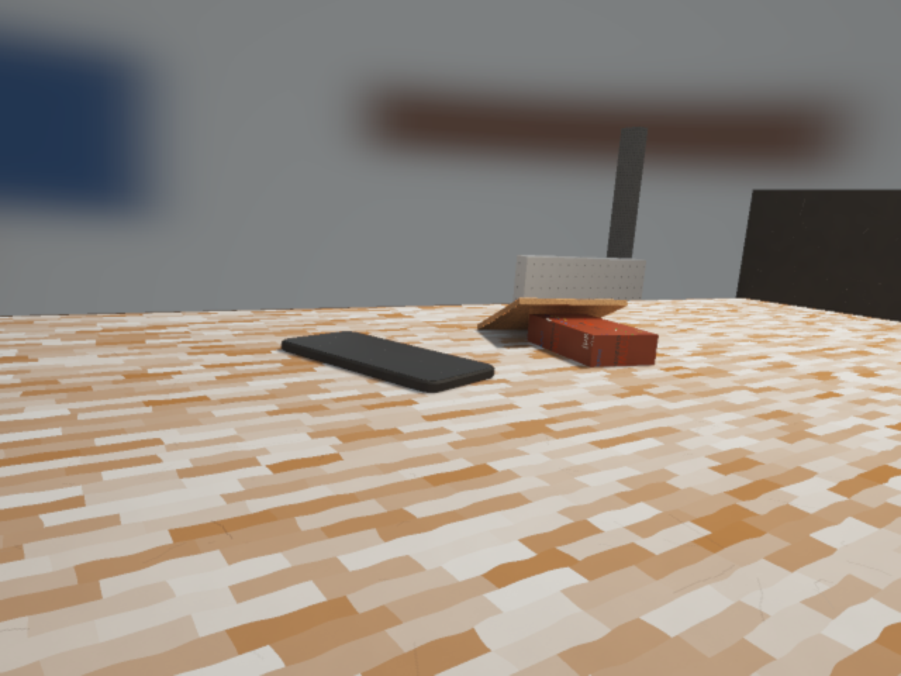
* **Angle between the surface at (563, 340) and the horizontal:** 90 deg
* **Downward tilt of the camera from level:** 11 deg
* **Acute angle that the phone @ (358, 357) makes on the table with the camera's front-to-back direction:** 52 deg
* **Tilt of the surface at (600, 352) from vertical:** 0 deg
